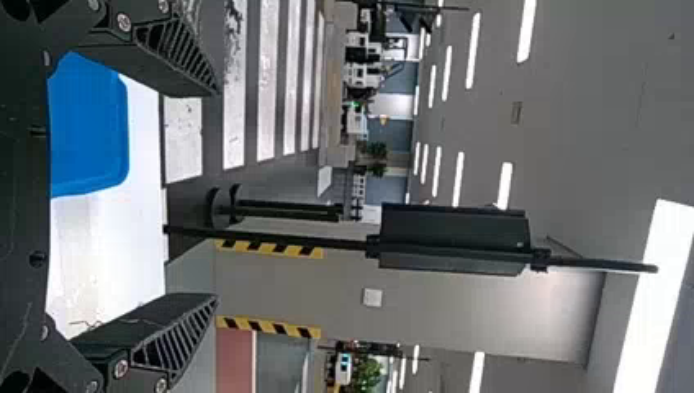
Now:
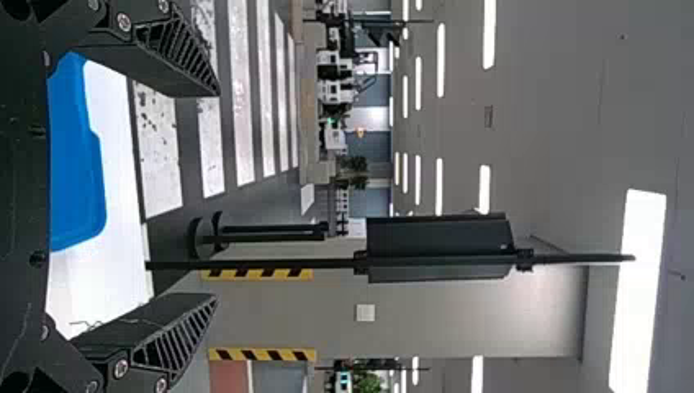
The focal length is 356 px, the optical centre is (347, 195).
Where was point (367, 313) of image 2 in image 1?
[374, 298]
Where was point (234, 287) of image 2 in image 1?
[246, 259]
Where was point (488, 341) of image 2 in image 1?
[493, 338]
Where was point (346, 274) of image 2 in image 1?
[357, 256]
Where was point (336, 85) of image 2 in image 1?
[363, 69]
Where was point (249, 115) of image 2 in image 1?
[274, 91]
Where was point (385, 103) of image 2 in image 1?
[411, 92]
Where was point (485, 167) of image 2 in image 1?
[507, 164]
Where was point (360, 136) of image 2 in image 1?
[383, 123]
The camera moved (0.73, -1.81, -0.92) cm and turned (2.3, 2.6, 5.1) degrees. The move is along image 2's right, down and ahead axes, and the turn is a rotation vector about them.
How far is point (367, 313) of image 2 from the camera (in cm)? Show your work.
Same point in image 1: (374, 298)
Lens distortion: small
With the camera's turn undone = (374, 298) rotated by (-2.3, -2.6, -5.1) degrees = (368, 311)
Parallax in y = 311 - 313 = -2 px, too small to triangulate
Depth by eye ~ 251.7 cm
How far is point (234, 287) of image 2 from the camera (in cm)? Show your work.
Same point in image 1: (246, 259)
Lens distortion: small
With the camera's turn undone = (246, 259) rotated by (-2.3, -2.6, -5.1) degrees = (234, 285)
Parallax in y = 285 - 287 = -2 px, too small to triangulate
Depth by eye ~ 251.8 cm
